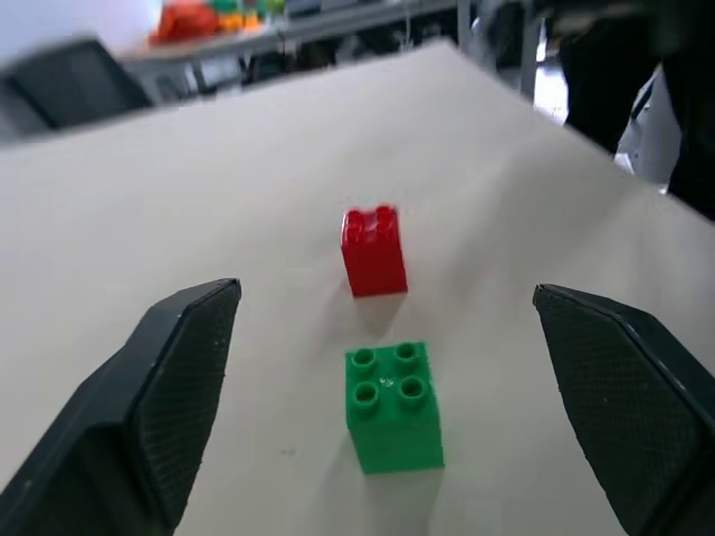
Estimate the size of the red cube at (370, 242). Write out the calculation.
Actual size ≈ 4.7 cm
Edges: (366, 211), (378, 294)
Apparent size = sqrt((378 - 366)^2 + (294 - 211)^2) = 84 px
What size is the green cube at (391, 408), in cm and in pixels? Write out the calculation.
Actual size ≈ 4.5 cm
Edges: (385, 347), (398, 470)
Apparent size = sqrt((398 - 385)^2 + (470 - 347)^2) = 124 px
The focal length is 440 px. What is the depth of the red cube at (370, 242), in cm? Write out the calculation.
Distance = focal length * actual size / apparent size = 440 * 4.7 / 84 = 24.6 cm
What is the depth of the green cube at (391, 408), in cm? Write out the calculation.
Distance = focal length * actual size / apparent size = 440 * 4.5 / 124 = 16.0 cm
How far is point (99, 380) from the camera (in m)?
0.06
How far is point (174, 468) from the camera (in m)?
0.07
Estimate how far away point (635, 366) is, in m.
0.07
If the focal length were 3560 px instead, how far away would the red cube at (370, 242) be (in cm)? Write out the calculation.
Distance = focal length * actual size / apparent size = 3560 * 4.7 / 84 = 199.2 cm
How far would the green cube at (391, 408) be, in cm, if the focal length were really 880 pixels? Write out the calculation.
Distance = focal length * actual size / apparent size = 880 * 4.5 / 124 = 31.9 cm
